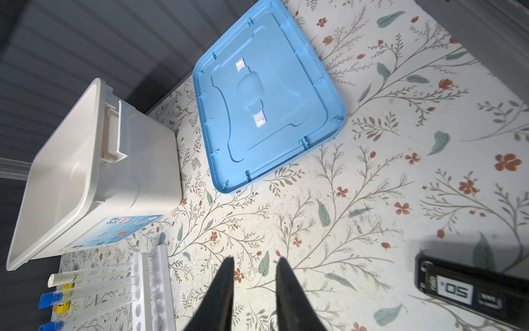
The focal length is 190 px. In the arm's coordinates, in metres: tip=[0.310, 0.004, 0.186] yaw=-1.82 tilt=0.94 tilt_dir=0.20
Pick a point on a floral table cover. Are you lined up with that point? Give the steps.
Floral table cover: at (416, 184)
Going straight down, the gripper lands at: (322, 245)
Gap right in the picture ≈ 0.108 m
Gap up in the picture ≈ 0.061 m
Picture right, in the arm's axes = (cos(yaw), sin(yaw)) = (cos(-1.82), sin(-1.82)) = (-0.247, -0.969)
Picture up, in the arm's axes = (-sin(yaw), cos(yaw)) = (0.969, -0.247)
Move = gap right · picture right + gap up · picture up = 0.108 · (-0.247, -0.969) + 0.061 · (0.969, -0.247) = (0.032, -0.120) m
Goal = tip + move = (0.310, 0.004) + (0.032, -0.120) = (0.342, -0.116) m
Distance to move = √(0.032² + (-0.120)²) = 0.124 m
Lined up (within 0.02 m)? 0.124 ≥ 0.02, so no
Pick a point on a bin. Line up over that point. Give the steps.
Bin: at (103, 184)
Going straight down, the gripper lands at: (322, 245)
Gap right in the picture ≈ -0.253 m
Gap up in the picture ≈ 0.075 m
Picture right, in the arm's axes = (cos(yaw), sin(yaw)) = (cos(-1.82), sin(-1.82)) = (-0.247, -0.969)
Picture up, in the arm's axes = (-sin(yaw), cos(yaw)) = (0.969, -0.247)
Move = gap right · picture right + gap up · picture up = -0.253 · (-0.247, -0.969) + 0.075 · (0.969, -0.247) = (0.135, 0.227) m
Goal = tip + move = (0.310, 0.004) + (0.135, 0.227) = (0.445, 0.231) m
Distance to move = √(0.135² + 0.227²) = 0.264 m
Lined up before moving (within 0.02 m)? 0.264 ≥ 0.02, so no
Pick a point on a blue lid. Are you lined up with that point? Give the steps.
Blue lid: at (272, 107)
Going straight down, the gripper lands at: (322, 245)
Gap right in the picture ≈ -0.055 m
Gap up in the picture ≈ 0.205 m
Picture right, in the arm's axes = (cos(yaw), sin(yaw)) = (cos(-1.82), sin(-1.82)) = (-0.247, -0.969)
Picture up, in the arm's axes = (-sin(yaw), cos(yaw)) = (0.969, -0.247)
Move = gap right · picture right + gap up · picture up = -0.055 · (-0.247, -0.969) + 0.205 · (0.969, -0.247) = (0.212, 0.003) m
Goal = tip + move = (0.310, 0.004) + (0.212, 0.003) = (0.522, 0.007) m
Distance to move = √(0.212² + 0.003²) = 0.212 m
Lined up (within 0.02 m)? 0.212 ≥ 0.02, so no
